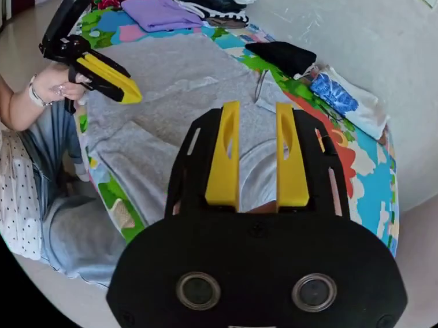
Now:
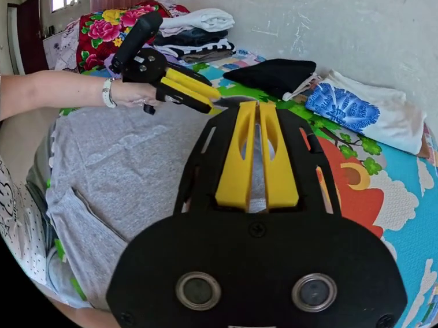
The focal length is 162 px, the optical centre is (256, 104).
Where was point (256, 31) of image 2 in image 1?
[272, 13]
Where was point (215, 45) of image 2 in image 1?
[235, 15]
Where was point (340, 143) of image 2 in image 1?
[330, 117]
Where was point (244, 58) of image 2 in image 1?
[255, 33]
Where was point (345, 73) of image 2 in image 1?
[338, 70]
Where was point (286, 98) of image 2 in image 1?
[296, 77]
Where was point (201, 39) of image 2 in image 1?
[227, 7]
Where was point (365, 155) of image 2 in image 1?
[345, 129]
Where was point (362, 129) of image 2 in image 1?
[345, 113]
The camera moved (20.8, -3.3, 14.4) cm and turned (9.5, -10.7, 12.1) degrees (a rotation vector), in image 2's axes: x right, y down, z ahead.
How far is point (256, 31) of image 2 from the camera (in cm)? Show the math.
Same point in image 1: (272, 13)
Lens distortion: too large to triangulate
Depth ~ 102.8 cm
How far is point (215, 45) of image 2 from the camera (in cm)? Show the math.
Same point in image 1: (235, 15)
Lens distortion: too large to triangulate
Depth ~ 97.1 cm
